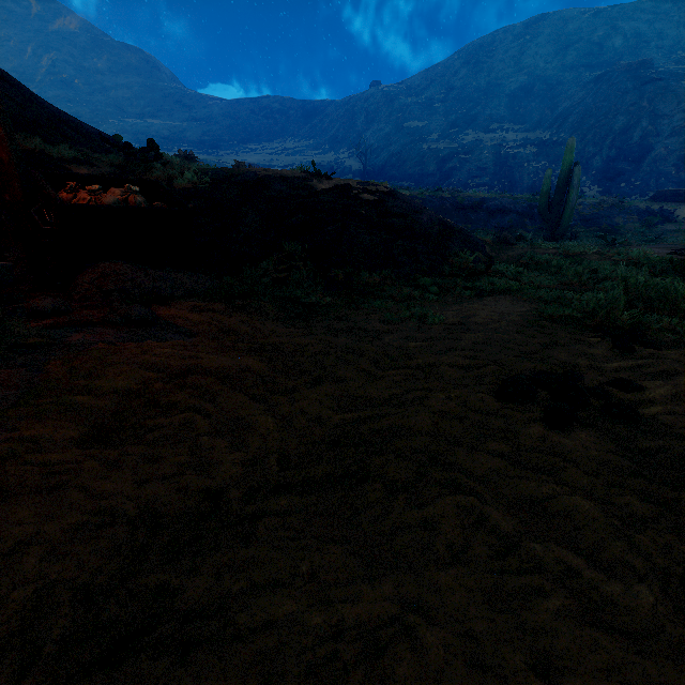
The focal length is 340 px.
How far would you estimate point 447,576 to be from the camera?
3.16ft

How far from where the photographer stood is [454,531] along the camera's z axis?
1.12 m

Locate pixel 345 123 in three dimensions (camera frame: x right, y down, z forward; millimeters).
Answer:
(624, -51045, 79875)

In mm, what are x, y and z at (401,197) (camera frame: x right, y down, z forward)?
(1451, -3543, 8367)

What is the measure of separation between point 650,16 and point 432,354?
91643mm

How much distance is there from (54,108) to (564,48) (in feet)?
275

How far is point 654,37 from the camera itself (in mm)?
54500

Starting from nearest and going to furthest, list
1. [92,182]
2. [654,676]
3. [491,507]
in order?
[654,676], [491,507], [92,182]

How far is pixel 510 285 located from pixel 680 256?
6.26m

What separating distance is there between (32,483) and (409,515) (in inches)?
56.6

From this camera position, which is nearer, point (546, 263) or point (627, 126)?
point (546, 263)

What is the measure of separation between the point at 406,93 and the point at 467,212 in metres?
71.3

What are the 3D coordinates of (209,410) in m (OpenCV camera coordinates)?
(-0.75, 0.38, 1.93)

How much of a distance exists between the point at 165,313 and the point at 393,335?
249cm

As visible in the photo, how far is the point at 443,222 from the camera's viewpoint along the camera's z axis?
8570mm

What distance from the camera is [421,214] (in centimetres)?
793

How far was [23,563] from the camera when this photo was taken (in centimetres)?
95

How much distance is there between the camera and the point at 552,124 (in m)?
48.9

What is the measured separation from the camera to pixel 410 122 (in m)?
63.0

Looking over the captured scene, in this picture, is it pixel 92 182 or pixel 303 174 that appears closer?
pixel 92 182

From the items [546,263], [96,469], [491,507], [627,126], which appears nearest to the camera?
[491,507]

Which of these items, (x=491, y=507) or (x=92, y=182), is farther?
(x=92, y=182)

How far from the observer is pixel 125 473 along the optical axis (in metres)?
1.40
